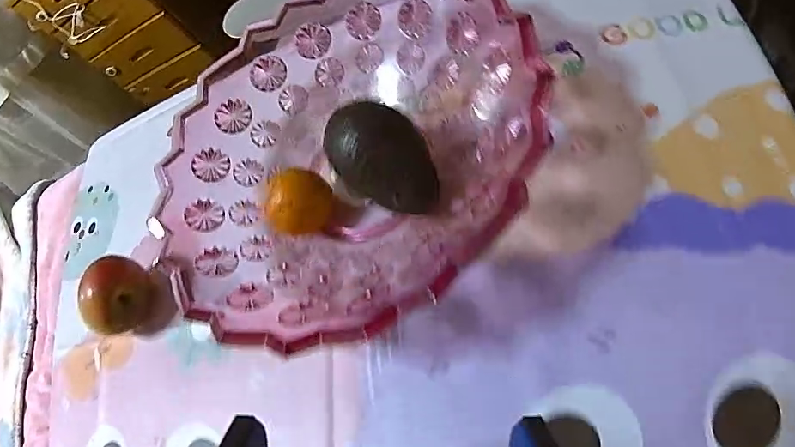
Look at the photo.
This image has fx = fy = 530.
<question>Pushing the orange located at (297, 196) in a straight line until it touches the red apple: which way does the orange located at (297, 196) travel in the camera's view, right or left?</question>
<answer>left</answer>
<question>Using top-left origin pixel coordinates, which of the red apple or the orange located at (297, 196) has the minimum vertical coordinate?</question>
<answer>the orange</answer>
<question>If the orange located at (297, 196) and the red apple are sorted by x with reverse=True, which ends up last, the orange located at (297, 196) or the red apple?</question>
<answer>the red apple</answer>
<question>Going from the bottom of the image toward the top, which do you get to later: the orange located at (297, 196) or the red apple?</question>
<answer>the orange</answer>
